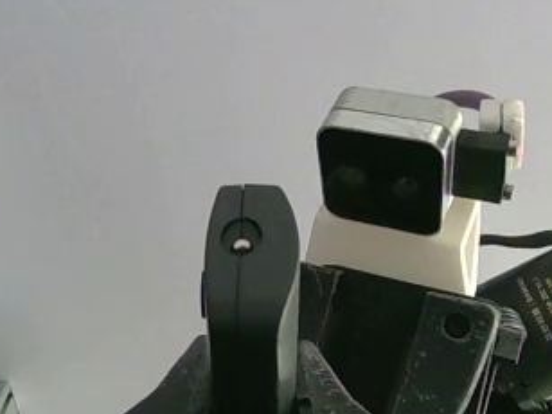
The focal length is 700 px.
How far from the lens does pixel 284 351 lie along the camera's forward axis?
0.316 feet

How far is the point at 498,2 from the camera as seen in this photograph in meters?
0.740

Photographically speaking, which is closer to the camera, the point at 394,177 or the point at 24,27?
the point at 394,177

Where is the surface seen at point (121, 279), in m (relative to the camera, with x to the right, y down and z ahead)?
(-0.168, 0.080, 0.754)

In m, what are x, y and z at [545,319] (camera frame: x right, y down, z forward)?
(0.106, 0.044, 0.274)

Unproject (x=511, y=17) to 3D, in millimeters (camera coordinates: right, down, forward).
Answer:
(243, -195, 745)

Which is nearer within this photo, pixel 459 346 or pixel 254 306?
pixel 254 306

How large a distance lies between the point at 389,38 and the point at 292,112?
0.124 meters

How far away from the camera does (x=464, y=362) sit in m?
0.202

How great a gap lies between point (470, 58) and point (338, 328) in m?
0.588

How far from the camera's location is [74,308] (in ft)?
2.477

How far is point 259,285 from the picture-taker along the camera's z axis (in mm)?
95

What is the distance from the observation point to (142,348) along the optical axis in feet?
2.548

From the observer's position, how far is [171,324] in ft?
2.541

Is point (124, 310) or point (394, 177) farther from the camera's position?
point (124, 310)

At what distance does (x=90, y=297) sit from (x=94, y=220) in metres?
0.087

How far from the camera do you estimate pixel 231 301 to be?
3.67 inches

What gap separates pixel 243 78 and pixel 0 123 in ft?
0.809

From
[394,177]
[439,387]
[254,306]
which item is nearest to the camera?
[254,306]

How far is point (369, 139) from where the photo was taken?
221mm

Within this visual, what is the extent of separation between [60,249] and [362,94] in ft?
1.869

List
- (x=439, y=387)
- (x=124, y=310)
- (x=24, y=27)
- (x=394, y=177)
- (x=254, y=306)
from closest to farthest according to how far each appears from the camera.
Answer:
(x=254, y=306)
(x=439, y=387)
(x=394, y=177)
(x=24, y=27)
(x=124, y=310)

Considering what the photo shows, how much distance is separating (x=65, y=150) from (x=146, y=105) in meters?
0.094
